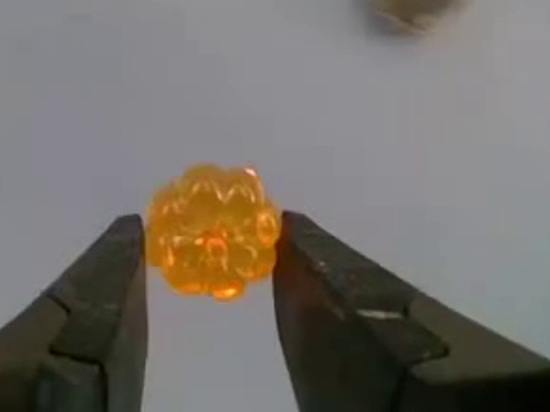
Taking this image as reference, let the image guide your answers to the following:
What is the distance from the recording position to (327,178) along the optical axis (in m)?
0.164

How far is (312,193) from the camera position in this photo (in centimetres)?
16.4

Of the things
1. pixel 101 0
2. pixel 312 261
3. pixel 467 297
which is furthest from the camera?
pixel 467 297

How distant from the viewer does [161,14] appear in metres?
0.138

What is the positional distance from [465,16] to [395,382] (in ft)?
0.397

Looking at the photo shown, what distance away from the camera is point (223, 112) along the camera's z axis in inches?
5.90

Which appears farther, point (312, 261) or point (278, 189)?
point (278, 189)

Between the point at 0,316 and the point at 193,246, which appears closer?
the point at 193,246

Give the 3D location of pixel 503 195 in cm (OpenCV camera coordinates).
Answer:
(6.1, -0.3, 18.3)

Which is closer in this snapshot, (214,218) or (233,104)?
(214,218)

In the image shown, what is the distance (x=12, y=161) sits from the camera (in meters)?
0.136

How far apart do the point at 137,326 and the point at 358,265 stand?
0.032 metres

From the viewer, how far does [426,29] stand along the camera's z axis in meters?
0.160

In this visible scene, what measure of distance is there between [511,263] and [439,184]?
35mm

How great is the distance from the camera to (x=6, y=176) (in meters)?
0.137

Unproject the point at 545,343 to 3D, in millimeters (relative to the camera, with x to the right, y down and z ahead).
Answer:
(78, 40, 204)

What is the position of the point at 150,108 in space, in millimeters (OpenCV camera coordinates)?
(-30, -23, 143)

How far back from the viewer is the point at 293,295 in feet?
0.315

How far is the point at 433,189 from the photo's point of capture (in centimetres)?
17.5

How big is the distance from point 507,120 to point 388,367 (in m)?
0.124

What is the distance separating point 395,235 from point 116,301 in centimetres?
11.6

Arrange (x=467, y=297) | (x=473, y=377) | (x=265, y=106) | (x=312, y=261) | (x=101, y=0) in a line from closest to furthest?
(x=473, y=377), (x=312, y=261), (x=101, y=0), (x=265, y=106), (x=467, y=297)
